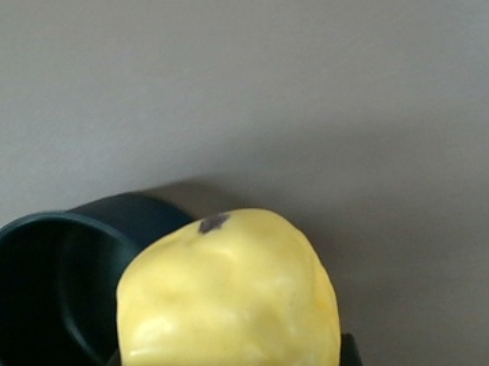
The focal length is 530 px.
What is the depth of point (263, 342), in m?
0.114
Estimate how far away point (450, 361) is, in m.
0.332
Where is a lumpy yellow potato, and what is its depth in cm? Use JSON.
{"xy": [229, 314], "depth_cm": 11.5}
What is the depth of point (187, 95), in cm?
35.9
